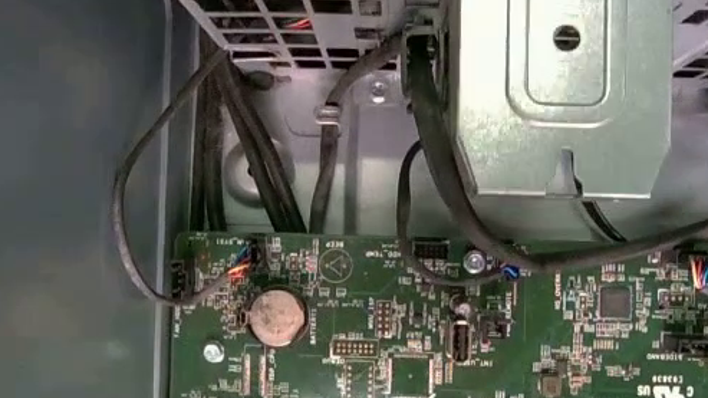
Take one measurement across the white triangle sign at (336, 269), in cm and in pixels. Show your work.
Actual size ≈ 1.3 cm
Edge pixels: (336, 247), (336, 283)
Apparent size = 283 − 247 = 36 px
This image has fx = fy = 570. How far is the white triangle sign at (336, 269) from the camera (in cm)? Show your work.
Distance from the camera = focal length × actual size ÷ apparent size = 570 × 1.3 ÷ 36 = 20.6 cm
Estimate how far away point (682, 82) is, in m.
0.22
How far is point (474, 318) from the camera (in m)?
0.21
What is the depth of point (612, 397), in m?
0.21
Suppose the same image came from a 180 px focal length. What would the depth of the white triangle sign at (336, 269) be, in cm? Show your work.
Distance from the camera = focal length × actual size ÷ apparent size = 180 × 1.3 ÷ 36 = 6.5 cm
